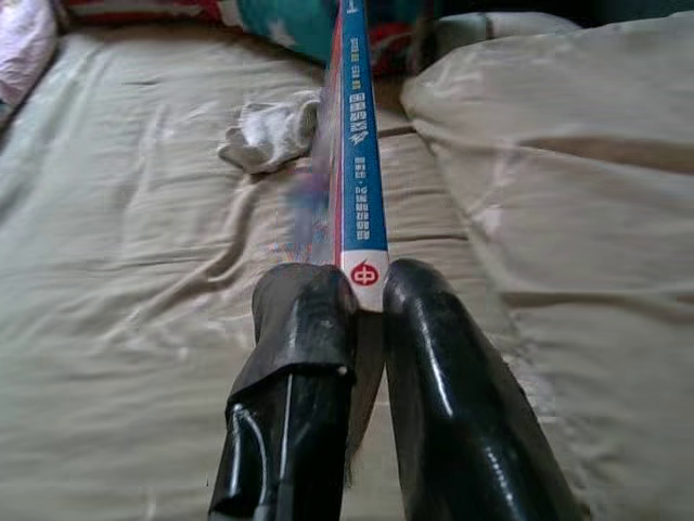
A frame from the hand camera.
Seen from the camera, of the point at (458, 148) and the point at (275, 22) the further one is the point at (275, 22).
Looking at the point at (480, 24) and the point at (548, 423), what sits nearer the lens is the point at (548, 423).
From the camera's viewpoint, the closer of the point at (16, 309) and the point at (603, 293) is the point at (603, 293).
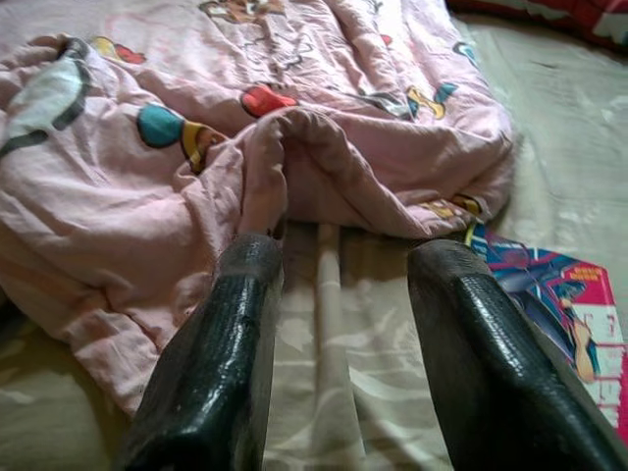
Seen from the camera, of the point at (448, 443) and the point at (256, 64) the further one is the point at (256, 64).
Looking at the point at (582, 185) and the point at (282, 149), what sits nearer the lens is the point at (282, 149).
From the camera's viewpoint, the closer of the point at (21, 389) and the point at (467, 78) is the point at (21, 389).
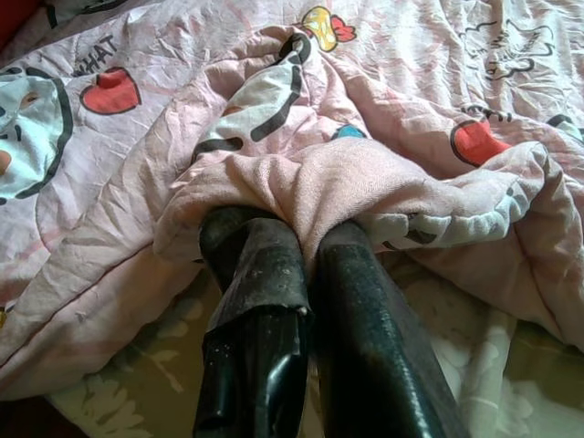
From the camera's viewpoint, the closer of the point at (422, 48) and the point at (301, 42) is the point at (301, 42).
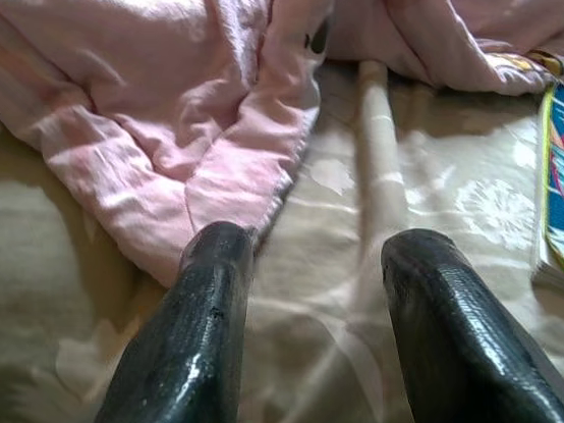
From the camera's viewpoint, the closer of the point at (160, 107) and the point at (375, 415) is the point at (375, 415).
